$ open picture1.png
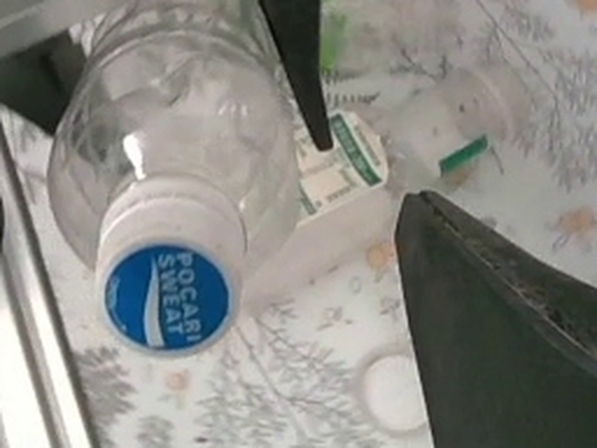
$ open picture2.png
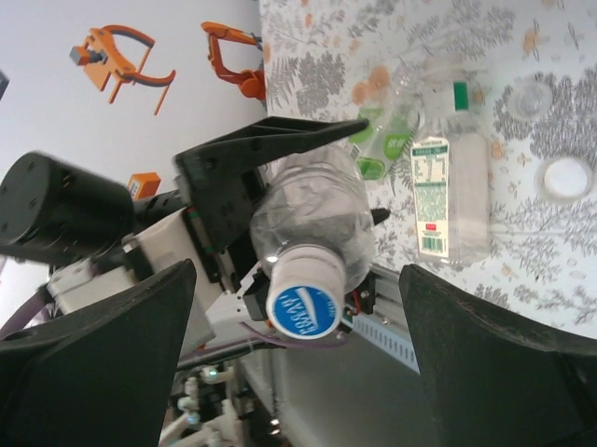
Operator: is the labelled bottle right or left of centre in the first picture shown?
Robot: left
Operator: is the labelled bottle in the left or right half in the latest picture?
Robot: right
